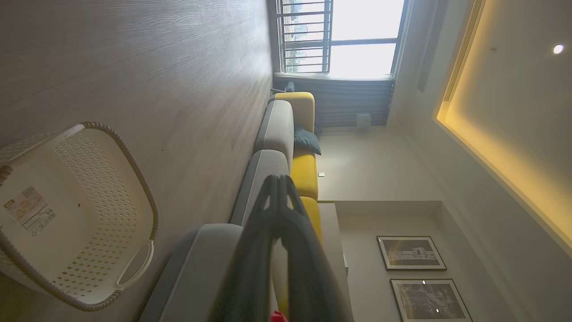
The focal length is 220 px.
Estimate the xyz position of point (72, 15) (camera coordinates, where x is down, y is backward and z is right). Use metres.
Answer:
(-0.299, -0.443, -0.456)

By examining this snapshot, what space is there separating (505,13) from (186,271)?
11.882 feet

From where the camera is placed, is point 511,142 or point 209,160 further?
point 511,142

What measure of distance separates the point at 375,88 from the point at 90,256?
3746 millimetres

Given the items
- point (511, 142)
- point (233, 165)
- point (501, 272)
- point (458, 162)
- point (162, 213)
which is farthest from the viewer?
point (458, 162)

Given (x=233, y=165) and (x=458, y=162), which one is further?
(x=458, y=162)

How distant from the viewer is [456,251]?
2.188 metres

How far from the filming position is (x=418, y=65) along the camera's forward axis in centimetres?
339.8

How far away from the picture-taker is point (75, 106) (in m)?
0.461

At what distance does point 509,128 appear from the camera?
7.158 ft

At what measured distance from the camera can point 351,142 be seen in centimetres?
340.6

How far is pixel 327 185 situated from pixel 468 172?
158.9cm

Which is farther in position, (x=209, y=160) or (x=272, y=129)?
(x=272, y=129)

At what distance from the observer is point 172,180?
0.811 metres

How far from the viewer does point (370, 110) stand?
11.792ft

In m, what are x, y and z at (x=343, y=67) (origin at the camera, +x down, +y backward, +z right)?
(-1.496, -3.736, 1.036)

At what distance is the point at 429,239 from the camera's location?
2.277 meters

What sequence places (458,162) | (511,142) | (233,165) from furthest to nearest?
(458,162) > (511,142) > (233,165)

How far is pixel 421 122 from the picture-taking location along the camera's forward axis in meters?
3.301

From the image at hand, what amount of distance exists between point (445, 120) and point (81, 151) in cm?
379.4

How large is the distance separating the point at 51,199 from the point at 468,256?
2.931m

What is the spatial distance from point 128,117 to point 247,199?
0.915 meters

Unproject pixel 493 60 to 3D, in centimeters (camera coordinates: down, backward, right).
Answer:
(-108.2, -238.7, 242.0)
